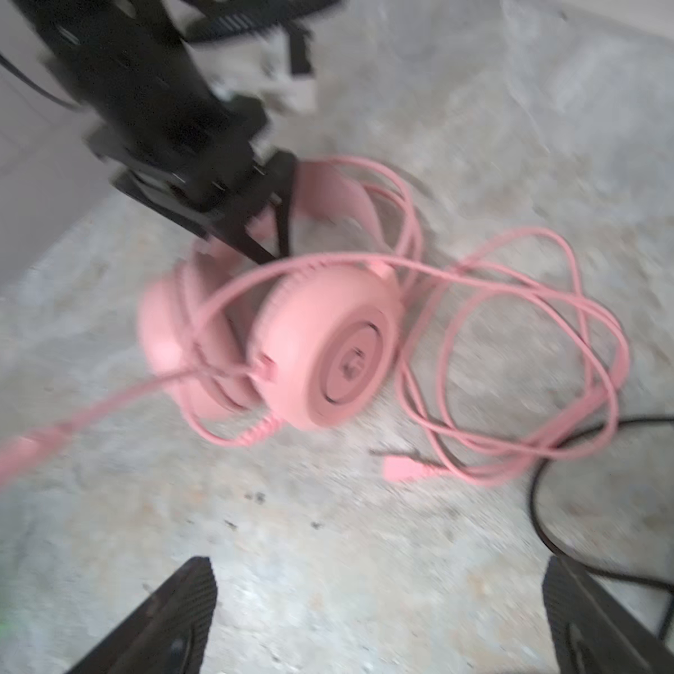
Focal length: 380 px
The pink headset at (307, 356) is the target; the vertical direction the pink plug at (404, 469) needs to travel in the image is up.
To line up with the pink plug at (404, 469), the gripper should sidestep right.
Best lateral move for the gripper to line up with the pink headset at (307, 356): left.
